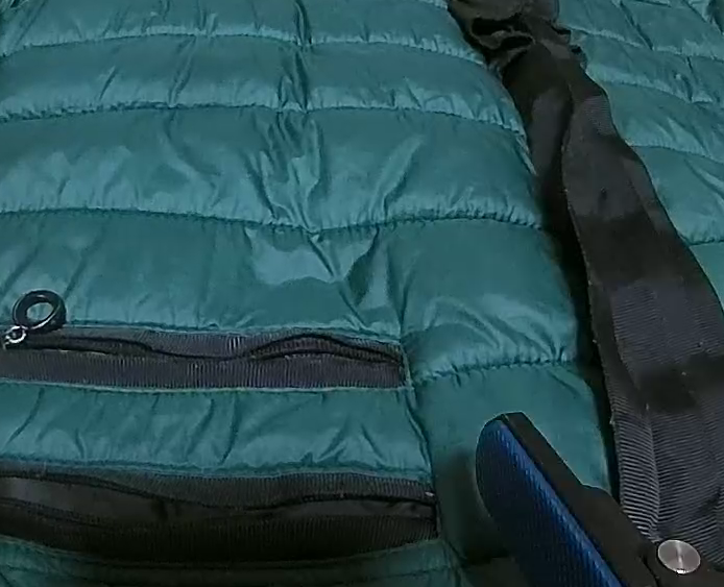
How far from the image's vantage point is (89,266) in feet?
0.50

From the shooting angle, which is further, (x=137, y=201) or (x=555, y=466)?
(x=137, y=201)

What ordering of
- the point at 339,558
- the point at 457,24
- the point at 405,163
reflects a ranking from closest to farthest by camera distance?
the point at 339,558 < the point at 405,163 < the point at 457,24

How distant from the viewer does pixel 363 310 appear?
0.530ft

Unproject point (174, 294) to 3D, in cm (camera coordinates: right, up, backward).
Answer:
(-4.6, 0.0, -15.3)

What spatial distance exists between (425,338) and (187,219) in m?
0.07

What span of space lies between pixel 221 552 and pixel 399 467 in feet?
0.14

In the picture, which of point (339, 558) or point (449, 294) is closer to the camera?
point (339, 558)

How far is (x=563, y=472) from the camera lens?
0.323ft

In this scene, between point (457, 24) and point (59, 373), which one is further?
point (457, 24)

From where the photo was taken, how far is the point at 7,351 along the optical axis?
5.31 inches

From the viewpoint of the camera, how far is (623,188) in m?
0.20

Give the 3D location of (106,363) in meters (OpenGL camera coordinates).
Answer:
(-0.058, -0.017, -0.139)

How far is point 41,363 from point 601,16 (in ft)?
1.00

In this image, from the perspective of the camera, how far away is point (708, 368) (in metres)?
0.16

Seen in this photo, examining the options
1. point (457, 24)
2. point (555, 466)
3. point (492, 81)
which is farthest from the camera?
point (457, 24)

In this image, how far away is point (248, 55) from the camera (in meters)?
0.21

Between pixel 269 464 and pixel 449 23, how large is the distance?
0.20m

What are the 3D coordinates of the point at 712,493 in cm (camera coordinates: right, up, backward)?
(9.0, -5.0, -14.0)

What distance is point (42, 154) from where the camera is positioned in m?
0.17

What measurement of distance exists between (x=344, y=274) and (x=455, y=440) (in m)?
0.05

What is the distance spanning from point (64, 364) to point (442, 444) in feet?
0.29

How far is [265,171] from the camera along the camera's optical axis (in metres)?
0.18
